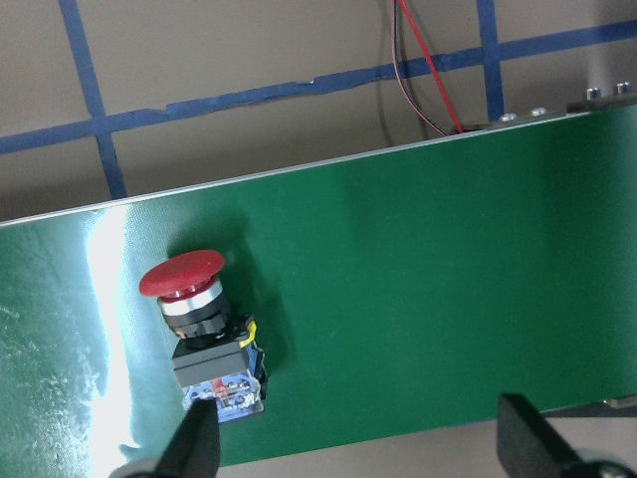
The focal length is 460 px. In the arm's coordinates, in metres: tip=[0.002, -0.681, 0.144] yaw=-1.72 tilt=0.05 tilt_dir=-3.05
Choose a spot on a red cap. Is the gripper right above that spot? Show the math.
Red cap: at (186, 274)
Spot straight below the gripper: (342, 329)
Error right in the image ≈ -0.069 m
Error up in the image ≈ 0.036 m
Image right, in the arm's axes = (cos(yaw), sin(yaw)) = (cos(-1.72), sin(-1.72)) = (-0.149, -0.989)
Image up, in the arm's axes = (-sin(yaw), cos(yaw)) = (0.989, -0.149)
Move = error right · image right + error up · image up = -0.069 · (-0.149, -0.989) + 0.036 · (0.989, -0.149) = (0.046, 0.063) m
Goal = tip + move = (0.002, -0.681) + (0.046, 0.063) = (0.048, -0.618) m
Length of the move = √(0.046² + 0.063²) = 0.078 m
Lined up (within 0.02 m)? 0.078 ≥ 0.02, so no
